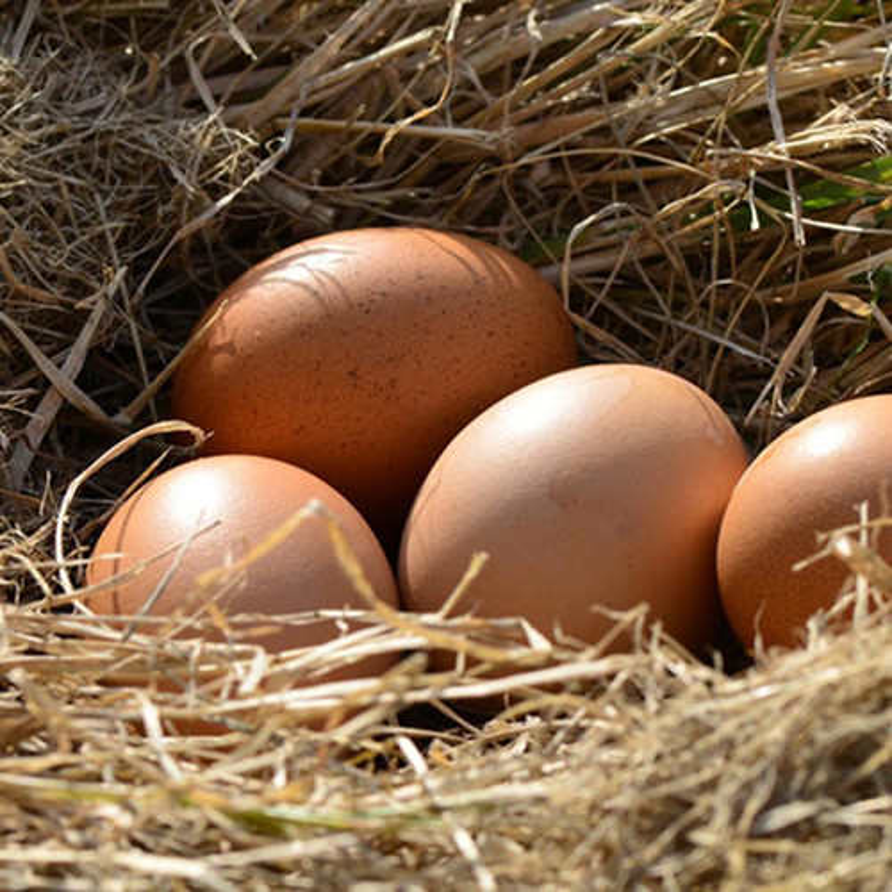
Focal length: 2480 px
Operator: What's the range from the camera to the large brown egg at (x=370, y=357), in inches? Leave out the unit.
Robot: 13.5
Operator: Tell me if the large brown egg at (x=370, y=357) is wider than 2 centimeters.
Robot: Yep
